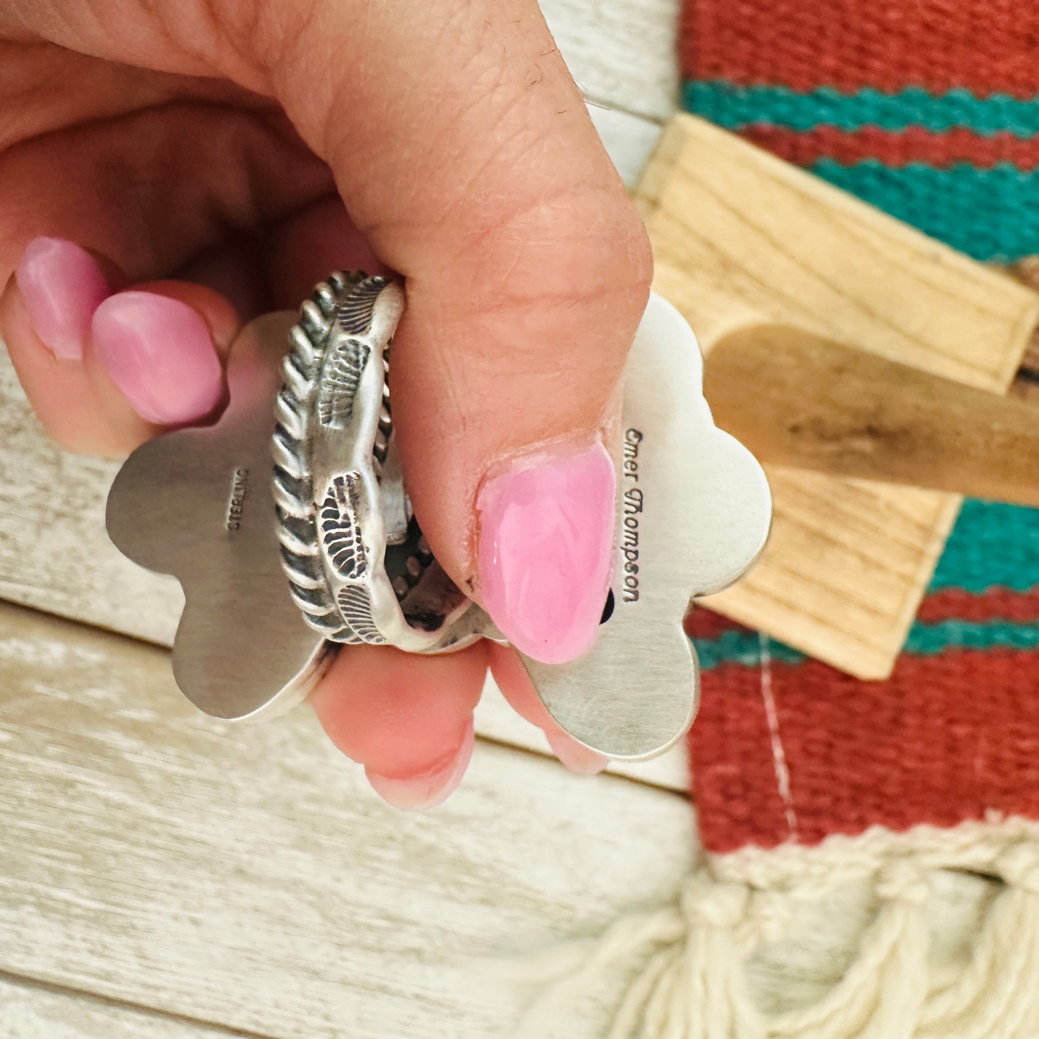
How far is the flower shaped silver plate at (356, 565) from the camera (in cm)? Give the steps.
Endpoints: (106, 516), (769, 516)
True size ≈ 5.5 cm
Size in pixels = 769 − 106 = 663 px
Focal length ≈ 1420 px
Distance from the camera = focal length × true size ÷ size in pixels = 1420 × 5.5 ÷ 663 = 11.8 cm
